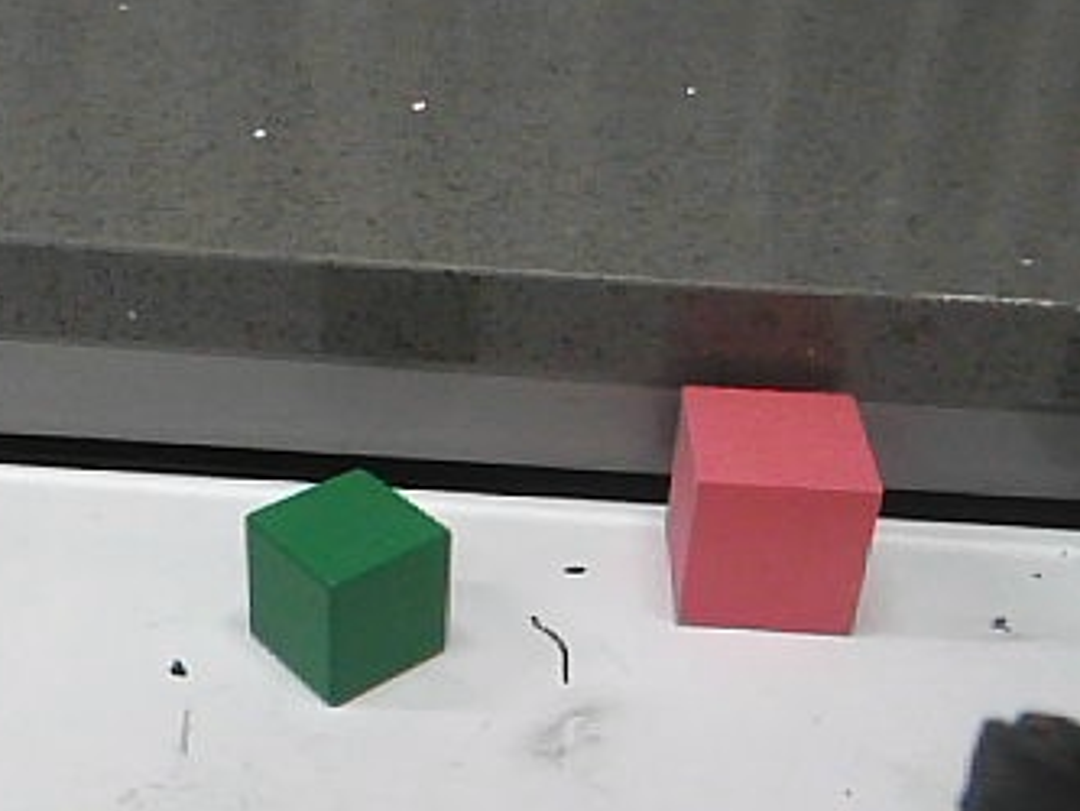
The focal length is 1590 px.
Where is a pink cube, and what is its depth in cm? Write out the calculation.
Location: (776, 478)
Edge pixels: (768, 626), (781, 393)
Apparent size = √((781 − 768)² + (626 − 393)²) = 233 px
Actual size ≈ 8.0 cm
Depth = focal length × actual size / apparent size = 1590 × 8.0 / 233 = 54.6 cm
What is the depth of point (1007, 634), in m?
0.541
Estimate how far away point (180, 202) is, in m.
0.592
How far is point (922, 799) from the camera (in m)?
0.474
